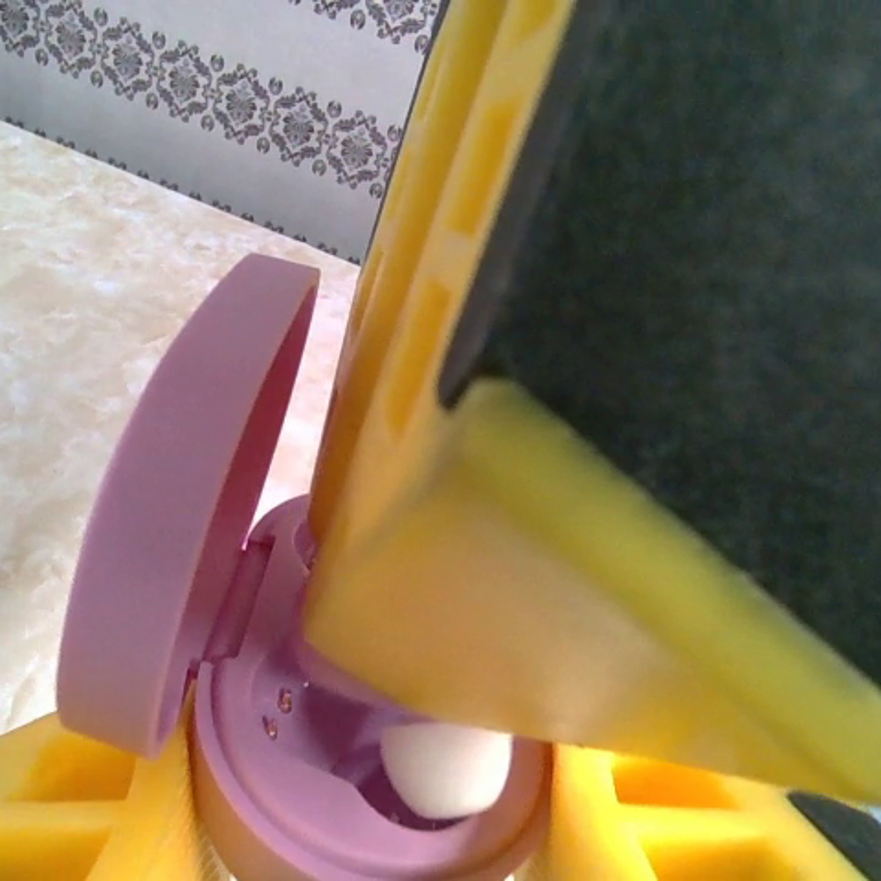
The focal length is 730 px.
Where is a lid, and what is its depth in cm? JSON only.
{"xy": [169, 524], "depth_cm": 5.8}
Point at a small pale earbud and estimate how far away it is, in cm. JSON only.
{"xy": [446, 769], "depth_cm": 6.5}
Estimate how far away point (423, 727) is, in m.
0.07
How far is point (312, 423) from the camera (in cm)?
46.8
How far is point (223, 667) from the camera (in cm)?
7.2
